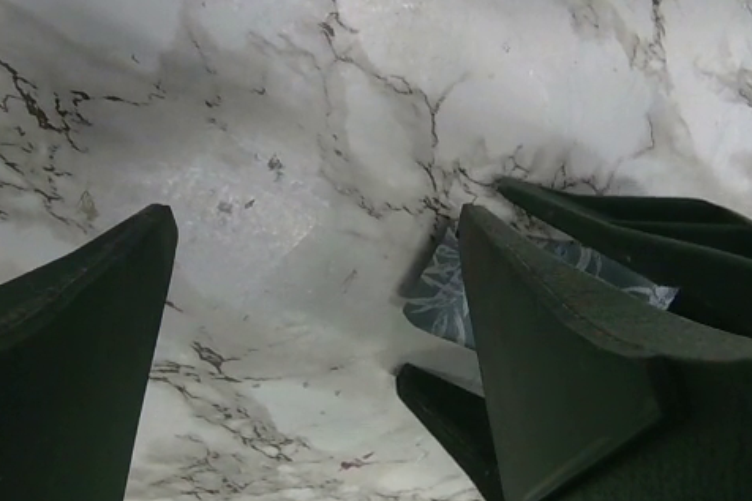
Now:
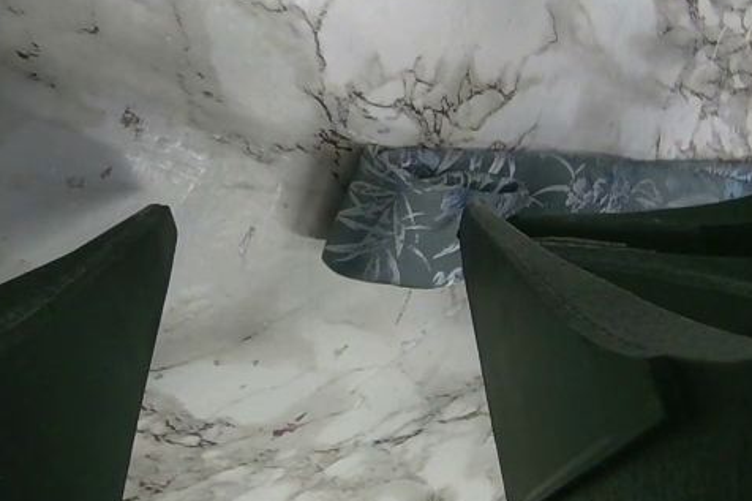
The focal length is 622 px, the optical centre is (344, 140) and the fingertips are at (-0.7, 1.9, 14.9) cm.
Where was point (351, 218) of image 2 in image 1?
[429, 276]
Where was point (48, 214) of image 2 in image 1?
[200, 228]
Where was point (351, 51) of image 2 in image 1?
[461, 133]
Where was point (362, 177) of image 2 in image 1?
[445, 242]
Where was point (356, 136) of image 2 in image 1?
[455, 207]
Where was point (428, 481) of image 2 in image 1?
out of view
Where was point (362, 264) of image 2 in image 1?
[432, 318]
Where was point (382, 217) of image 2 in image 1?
[454, 277]
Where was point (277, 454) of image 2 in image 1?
[341, 486]
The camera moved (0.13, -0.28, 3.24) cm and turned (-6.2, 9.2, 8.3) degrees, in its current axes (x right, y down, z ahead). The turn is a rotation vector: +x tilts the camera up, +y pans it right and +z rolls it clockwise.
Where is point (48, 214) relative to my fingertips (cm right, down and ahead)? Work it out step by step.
Same point in image 1: (200, 228)
Lens distortion: small
With the camera's turn undone = (200, 228) rotated by (6.2, -9.2, -8.3) degrees = (103, 191)
Parallax in x = 103 - 48 = 55 px
Pixels from centre = 103 - 344 = -241 px
Depth = (focal length · move right - pixels from centre · move ahead) / parallax = (622 · 0.13 - (-241) · 3.24) / 55 = (80.86 - (-780.84)) / 55 = 861.7 / 55 = 15.7 cm
Right of the camera = (x - centre x) · depth / focal length = (48 - 344) · 15.7 / 622 = -7.5 cm
Down from the camera = (y - centre y) · depth / focal length = (214 - 140) · 15.7 / 622 = 1.9 cm
Offset = (right, down, depth) - fingertips = (-7.5, 1.9, 15.7) - (-0.7, 1.9, 14.9) = (-6.8, 0.0, 0.8) cm
If I closed now, would that point be between the fingertips? no
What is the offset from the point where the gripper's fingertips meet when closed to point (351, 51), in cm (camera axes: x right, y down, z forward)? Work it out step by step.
Same point in image 1: (461, 133)
Lens distortion: small
With the camera's turn undone = (461, 133) rotated by (6.2, -9.2, -8.3) degrees = (353, 57)
Parallax in y = 57 - 51 = 6 px, too small to triangulate
Estimated depth ≈ 18.4 cm
Right of the camera = (x - centre x) · depth / focal length = (351 - 344) · 18.4 / 622 = 0.2 cm
Down from the camera = (y - centre y) · depth / focal length = (51 - 140) · 18.4 / 622 = -2.6 cm
Offset = (right, down, depth) - fingertips = (0.2, -2.6, 18.4) - (-0.7, 1.9, 14.9) = (0.9, -4.5, 3.5) cm
If I closed now, would that point be between the fingertips? no
